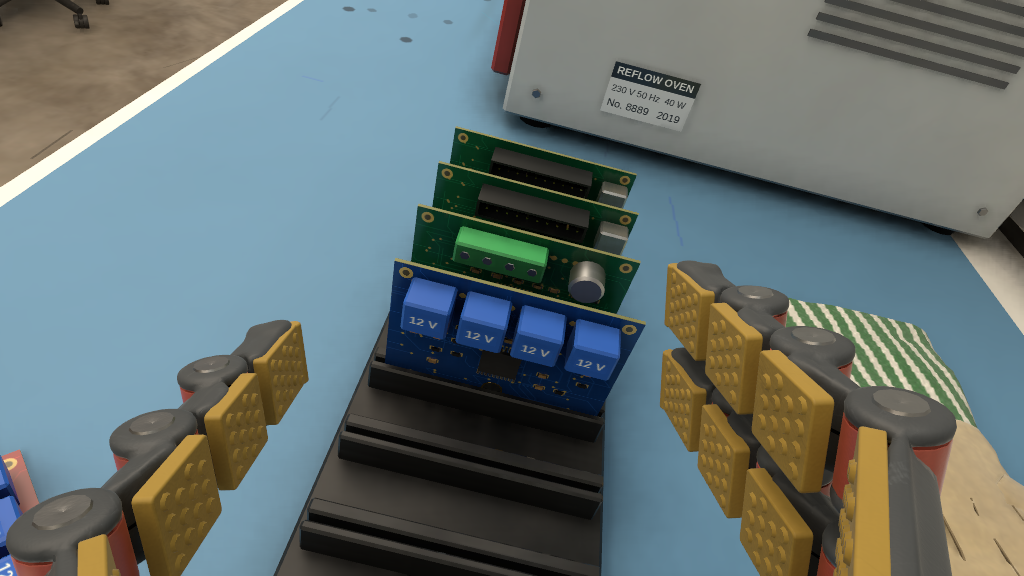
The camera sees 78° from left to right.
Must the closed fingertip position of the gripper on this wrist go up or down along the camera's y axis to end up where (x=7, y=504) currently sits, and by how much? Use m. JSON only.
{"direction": "down", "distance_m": 0.053}

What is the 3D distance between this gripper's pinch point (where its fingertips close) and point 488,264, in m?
0.11

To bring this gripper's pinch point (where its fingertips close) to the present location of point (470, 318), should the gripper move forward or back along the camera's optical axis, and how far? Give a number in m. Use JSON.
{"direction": "forward", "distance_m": 0.068}

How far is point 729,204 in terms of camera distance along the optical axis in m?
0.52

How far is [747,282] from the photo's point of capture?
442mm

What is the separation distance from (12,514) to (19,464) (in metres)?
0.04

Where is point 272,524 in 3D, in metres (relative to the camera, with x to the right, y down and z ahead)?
(-0.093, 0.091, 0.243)

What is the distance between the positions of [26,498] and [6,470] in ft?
0.04

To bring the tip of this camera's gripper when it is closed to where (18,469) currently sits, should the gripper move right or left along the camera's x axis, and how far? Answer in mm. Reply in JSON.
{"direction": "left", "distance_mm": 179}

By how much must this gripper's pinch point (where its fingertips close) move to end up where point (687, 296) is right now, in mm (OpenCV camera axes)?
(51, -17, -10)

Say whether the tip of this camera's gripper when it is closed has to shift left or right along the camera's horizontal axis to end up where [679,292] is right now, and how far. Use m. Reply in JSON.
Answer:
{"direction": "right", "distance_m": 0.051}

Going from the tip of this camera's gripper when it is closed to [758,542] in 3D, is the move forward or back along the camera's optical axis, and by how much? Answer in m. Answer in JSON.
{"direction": "back", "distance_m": 0.046}

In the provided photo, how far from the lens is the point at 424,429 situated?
11.10 inches

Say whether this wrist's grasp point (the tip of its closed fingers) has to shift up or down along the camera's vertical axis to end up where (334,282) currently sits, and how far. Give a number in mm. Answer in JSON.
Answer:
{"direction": "up", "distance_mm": 23}

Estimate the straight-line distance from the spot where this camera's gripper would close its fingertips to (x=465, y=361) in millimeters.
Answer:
110

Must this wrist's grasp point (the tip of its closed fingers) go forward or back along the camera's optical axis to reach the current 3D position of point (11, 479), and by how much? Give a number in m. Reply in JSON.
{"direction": "forward", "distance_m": 0.064}

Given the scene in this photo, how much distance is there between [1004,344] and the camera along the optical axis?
1.483ft

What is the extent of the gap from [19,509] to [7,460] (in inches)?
1.27

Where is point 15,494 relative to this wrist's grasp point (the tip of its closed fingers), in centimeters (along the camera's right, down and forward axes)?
(-17.0, 5.4, 5.7)

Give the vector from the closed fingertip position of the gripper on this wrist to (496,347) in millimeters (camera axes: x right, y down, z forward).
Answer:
(1, 3, 75)
